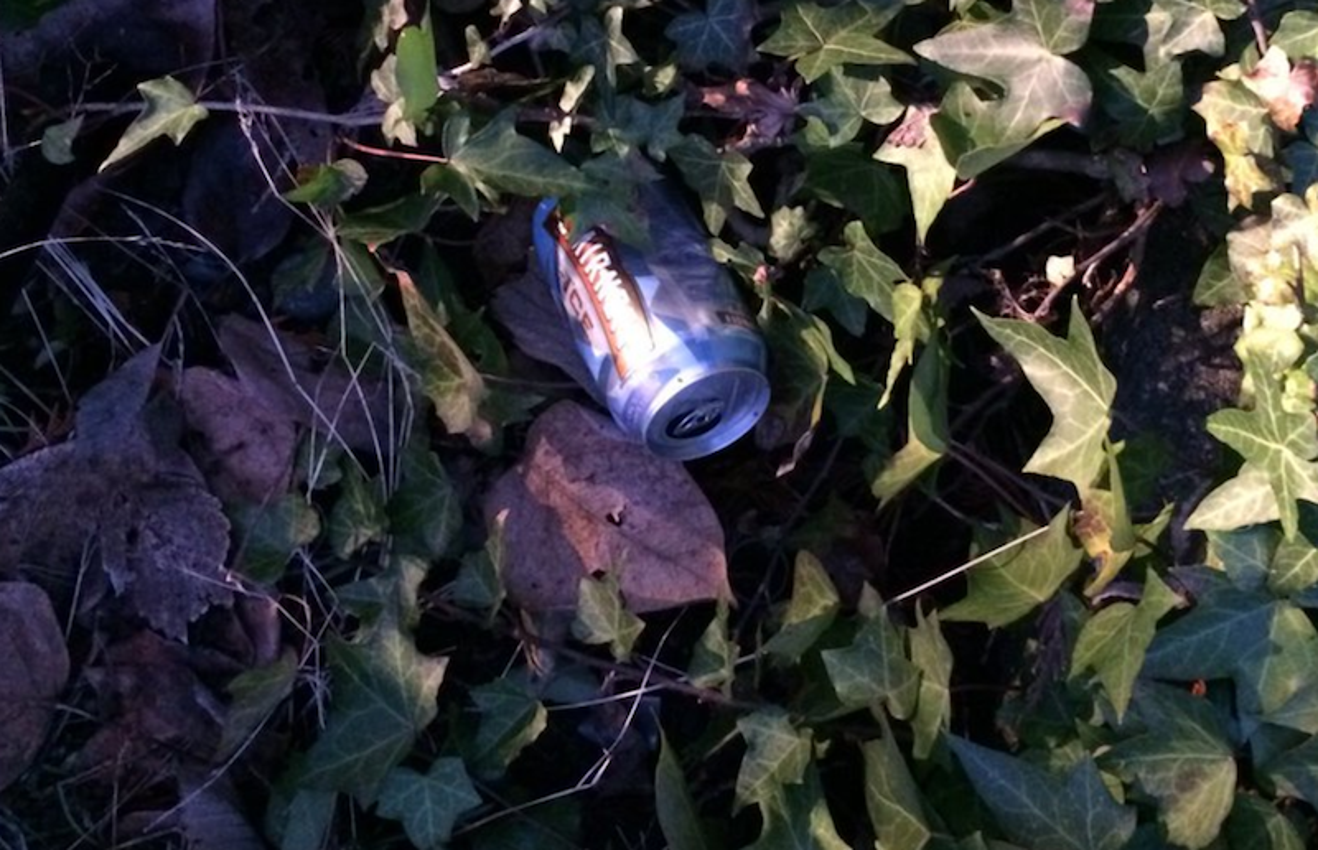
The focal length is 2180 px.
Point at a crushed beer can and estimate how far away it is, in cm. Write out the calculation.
Location: (658, 328)
Edges: (552, 200), (733, 440)
Span in pixels = √((733 − 552)² + (440 − 200)²) = 301 px
True span ≈ 11.7 cm
Depth = focal length × true span ÷ span in pixels = 2180 × 11.7 ÷ 301 = 84.7 cm
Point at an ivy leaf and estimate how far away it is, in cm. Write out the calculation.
Location: (1063, 394)
Edges: (1037, 325), (1093, 483)
Span in pixels = √((1093 − 1037)² + (483 − 325)²) = 168 px
True span ≈ 6.2 cm
Depth = focal length × true span ÷ span in pixels = 2180 × 6.2 ÷ 168 = 80.5 cm
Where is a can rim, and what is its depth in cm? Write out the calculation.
Location: (724, 429)
Edges: (644, 442), (768, 381)
Span in pixels = √((768 − 644)² + (442 − 381)²) = 138 px
True span ≈ 5.4 cm
Depth = focal length × true span ÷ span in pixels = 2180 × 5.4 ÷ 138 = 85.3 cm
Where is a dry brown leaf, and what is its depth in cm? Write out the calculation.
Location: (603, 518)
Edges: (504, 475), (725, 574)
Span in pixels = √((725 − 504)² + (574 − 475)²) = 242 px
True span ≈ 9.9 cm
Depth = focal length × true span ÷ span in pixels = 2180 × 9.9 ÷ 242 = 89.2 cm
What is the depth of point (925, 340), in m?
0.844
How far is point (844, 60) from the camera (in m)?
0.831
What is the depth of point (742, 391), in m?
0.855
